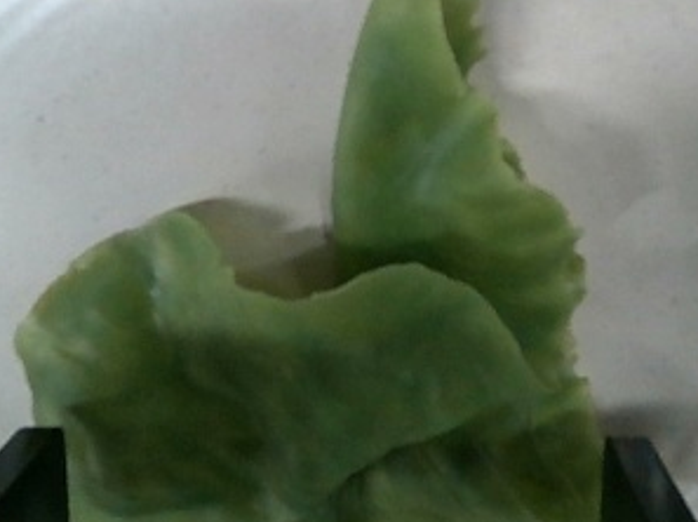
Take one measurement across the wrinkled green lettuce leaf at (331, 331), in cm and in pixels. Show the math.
True size ≈ 8.7 cm
Edge pixels: (22, 356), (568, 313)
Size in pixels = sqrt((568 - 22)^2 + (356 - 313)^2) = 548 px
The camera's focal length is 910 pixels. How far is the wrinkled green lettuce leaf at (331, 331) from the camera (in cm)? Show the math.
Distance from the camera = focal length * true size / size in pixels = 910 * 8.7 / 548 = 14.4 cm
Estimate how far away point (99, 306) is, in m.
0.143
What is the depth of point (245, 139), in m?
0.141
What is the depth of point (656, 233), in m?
0.142
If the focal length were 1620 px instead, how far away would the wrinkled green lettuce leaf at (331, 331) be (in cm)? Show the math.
Distance from the camera = focal length * true size / size in pixels = 1620 * 8.7 / 548 = 25.7 cm
